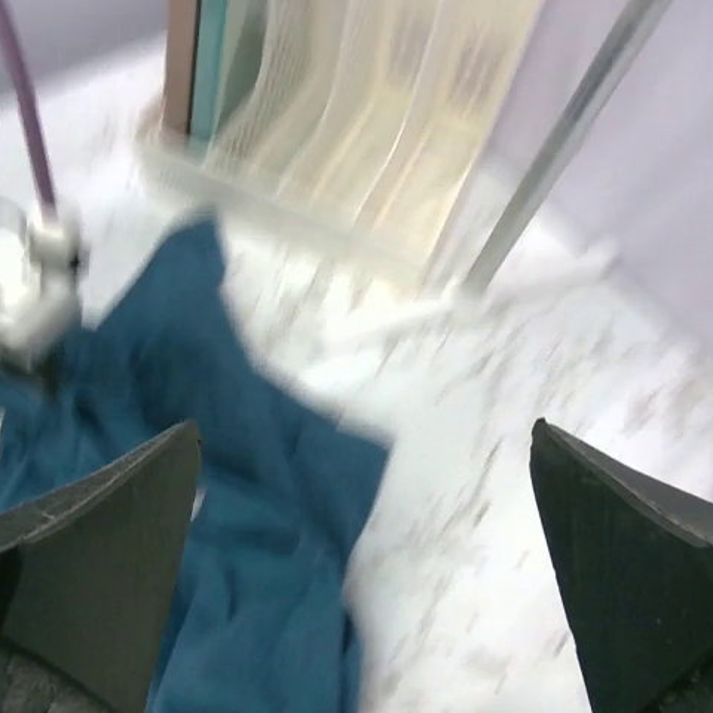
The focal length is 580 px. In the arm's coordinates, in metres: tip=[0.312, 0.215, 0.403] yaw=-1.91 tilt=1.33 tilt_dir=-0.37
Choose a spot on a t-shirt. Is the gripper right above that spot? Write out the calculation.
T-shirt: pixel (228, 492)
Going straight down, the gripper lands at: (311, 582)
Offset right in the image ≈ -0.076 m
Offset up in the image ≈ 0.076 m
Image right, in the arm's axes = (cos(yaw), sin(yaw)) = (cos(-1.91), sin(-1.91)) = (-0.333, -0.943)
Image up, in the arm's axes = (-sin(yaw), cos(yaw)) = (0.943, -0.333)
Move = offset right × image right + offset up × image up = -0.076 × (-0.333, -0.943) + 0.076 × (0.943, -0.333) = (0.097, 0.046) m
Target = tip + move = (0.312, 0.215) + (0.097, 0.046) = (0.409, 0.261) m
Length of the move = √(0.097² + 0.046²) = 0.107 m
Lined up (within 0.02 m)? 0.107 ≥ 0.02, so no
